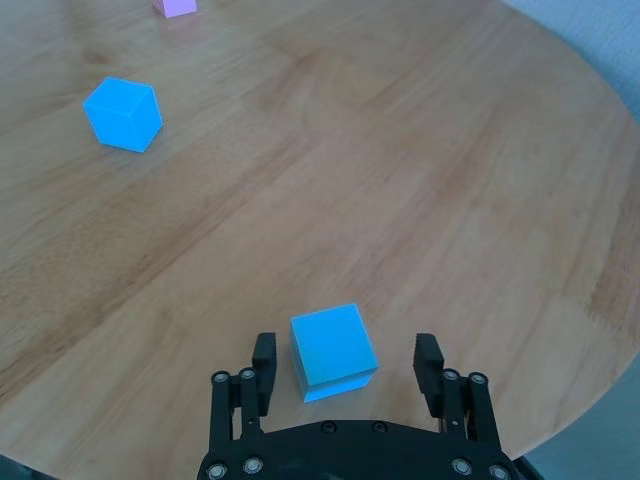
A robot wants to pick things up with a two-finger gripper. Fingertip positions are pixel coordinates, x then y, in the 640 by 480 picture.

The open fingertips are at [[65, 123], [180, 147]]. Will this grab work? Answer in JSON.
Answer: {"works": true}

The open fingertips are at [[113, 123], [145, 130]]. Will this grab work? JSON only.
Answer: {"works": false, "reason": "too_narrow"}

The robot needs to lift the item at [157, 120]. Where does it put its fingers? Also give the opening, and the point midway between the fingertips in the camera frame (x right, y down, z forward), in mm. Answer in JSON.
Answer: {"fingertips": [[77, 117], [181, 134]], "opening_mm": 69, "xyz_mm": [-124, -76, 257]}

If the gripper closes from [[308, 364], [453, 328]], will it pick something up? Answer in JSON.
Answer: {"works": false, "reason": "finger_hits_object"}

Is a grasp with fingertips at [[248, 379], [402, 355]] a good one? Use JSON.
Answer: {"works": true}

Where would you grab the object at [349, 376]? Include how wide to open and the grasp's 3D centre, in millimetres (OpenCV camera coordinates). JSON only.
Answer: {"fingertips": [[270, 375], [378, 346]], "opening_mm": 53, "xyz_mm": [3, 55, 184]}

